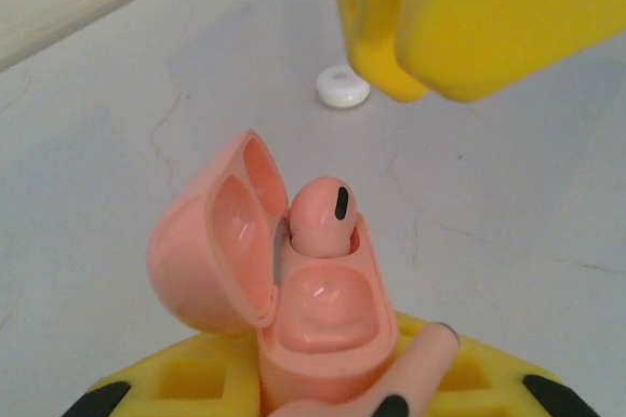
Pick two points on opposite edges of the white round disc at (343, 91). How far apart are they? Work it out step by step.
Actual size ~ 4.6 cm
Opposite edges: (323, 71), (357, 105)
Size in pixels = sqrt((357 - 323)**2 + (105 - 71)**2) = 48 px
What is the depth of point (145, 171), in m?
0.343
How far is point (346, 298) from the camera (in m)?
0.074
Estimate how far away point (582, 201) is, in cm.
29.6
